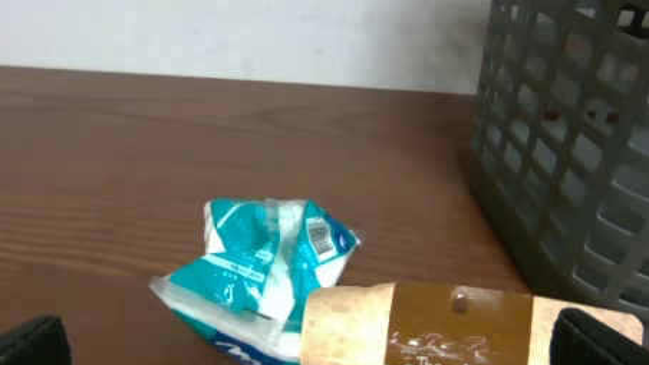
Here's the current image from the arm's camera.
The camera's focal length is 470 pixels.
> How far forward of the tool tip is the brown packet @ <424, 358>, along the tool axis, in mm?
Roughly 95 mm.
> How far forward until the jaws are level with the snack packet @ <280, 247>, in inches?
Approx. 6.1 in.
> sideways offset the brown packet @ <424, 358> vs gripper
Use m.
Maybe 0.067 m to the right.
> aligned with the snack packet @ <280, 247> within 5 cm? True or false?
false
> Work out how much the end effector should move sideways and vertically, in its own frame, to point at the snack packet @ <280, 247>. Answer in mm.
You'd move 4 mm to the left and 83 mm down.
